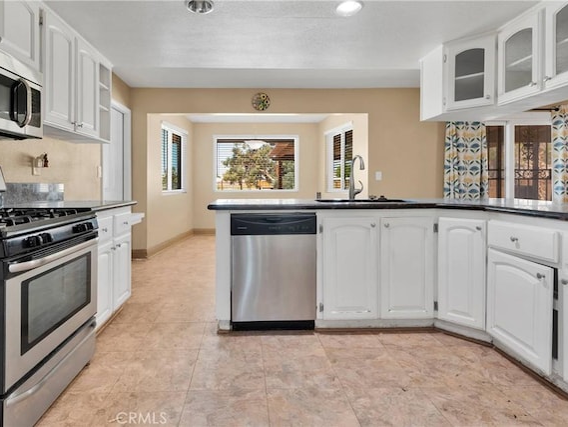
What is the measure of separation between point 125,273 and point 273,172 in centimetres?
548

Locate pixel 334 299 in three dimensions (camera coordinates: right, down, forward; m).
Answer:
(0.35, 0.60, 2.68)

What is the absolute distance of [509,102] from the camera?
2733 millimetres

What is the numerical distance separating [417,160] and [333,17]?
3.25m

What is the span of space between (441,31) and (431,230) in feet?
4.78

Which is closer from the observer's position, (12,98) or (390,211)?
(12,98)

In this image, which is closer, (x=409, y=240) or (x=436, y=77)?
(x=409, y=240)

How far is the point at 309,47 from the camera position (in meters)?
3.18

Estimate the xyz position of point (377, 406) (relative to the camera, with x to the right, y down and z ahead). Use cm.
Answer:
(43, 88, 177)

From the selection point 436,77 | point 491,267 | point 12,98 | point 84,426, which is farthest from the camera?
point 436,77

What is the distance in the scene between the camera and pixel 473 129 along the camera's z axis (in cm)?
522

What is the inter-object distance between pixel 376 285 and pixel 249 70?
3.06m

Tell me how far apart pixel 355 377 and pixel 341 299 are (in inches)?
27.2

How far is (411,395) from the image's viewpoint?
1.87m

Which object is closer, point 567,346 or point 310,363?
point 567,346

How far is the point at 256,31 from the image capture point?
112 inches

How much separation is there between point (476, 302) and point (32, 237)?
246cm

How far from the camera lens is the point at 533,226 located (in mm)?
2017

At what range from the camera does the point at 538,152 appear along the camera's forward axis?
5.38 m

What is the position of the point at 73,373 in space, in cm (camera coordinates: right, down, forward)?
(-106, 81, 195)

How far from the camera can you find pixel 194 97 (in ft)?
17.6

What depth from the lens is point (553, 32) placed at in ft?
7.64

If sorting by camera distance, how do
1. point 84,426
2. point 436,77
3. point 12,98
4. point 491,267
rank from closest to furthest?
1. point 84,426
2. point 12,98
3. point 491,267
4. point 436,77
